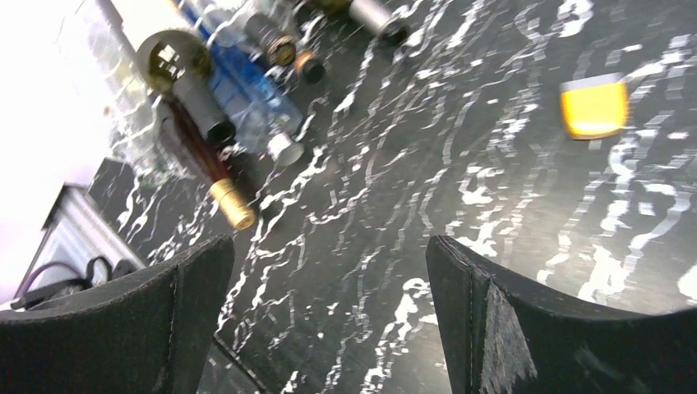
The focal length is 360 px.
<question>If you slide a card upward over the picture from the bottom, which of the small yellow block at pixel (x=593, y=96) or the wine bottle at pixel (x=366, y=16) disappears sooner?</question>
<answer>the small yellow block</answer>
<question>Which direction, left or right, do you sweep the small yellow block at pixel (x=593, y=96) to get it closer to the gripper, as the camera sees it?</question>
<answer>left</answer>
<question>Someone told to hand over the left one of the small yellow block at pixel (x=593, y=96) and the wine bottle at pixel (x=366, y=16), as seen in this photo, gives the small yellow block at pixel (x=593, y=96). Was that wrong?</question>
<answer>yes</answer>
